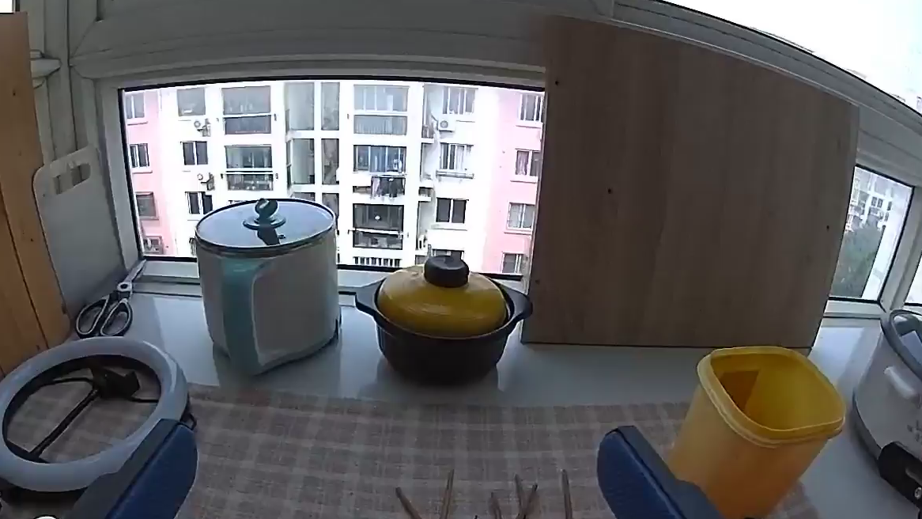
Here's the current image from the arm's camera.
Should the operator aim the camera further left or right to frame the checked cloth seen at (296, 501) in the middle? left
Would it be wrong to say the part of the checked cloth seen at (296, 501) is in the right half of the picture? yes
